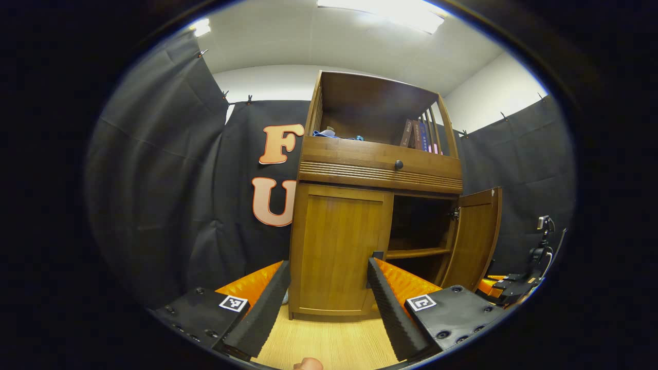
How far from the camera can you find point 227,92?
0.927 m

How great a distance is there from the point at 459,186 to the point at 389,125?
0.642 m

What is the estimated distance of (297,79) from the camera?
1516mm

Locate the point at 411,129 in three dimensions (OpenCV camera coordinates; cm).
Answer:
(41.7, -32.9, 70.0)

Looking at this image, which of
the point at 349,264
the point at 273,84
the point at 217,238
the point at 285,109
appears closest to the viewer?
the point at 349,264

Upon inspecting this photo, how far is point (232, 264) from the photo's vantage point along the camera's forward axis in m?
0.856

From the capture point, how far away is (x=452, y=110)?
1513 mm

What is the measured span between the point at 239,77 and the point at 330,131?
6.854 feet

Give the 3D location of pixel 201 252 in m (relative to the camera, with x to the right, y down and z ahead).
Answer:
(-0.748, 0.434, 0.683)

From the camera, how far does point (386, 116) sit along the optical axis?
871mm

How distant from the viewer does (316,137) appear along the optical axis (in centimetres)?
47.9

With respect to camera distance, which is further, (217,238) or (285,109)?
(285,109)

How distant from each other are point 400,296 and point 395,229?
78.9cm

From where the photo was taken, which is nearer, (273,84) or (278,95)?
(278,95)

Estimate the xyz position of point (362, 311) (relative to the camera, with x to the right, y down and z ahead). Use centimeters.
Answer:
(12.1, 49.6, 41.6)

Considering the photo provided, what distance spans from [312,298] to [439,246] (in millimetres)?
517

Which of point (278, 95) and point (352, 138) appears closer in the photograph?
point (352, 138)

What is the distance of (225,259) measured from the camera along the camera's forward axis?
0.827m

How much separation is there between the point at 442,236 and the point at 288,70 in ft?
7.906

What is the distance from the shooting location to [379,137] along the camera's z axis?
0.906 m

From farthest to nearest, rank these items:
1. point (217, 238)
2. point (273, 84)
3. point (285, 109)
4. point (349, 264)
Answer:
1. point (273, 84)
2. point (285, 109)
3. point (217, 238)
4. point (349, 264)

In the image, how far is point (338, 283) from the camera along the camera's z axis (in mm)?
428

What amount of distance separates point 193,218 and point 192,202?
0.100 meters
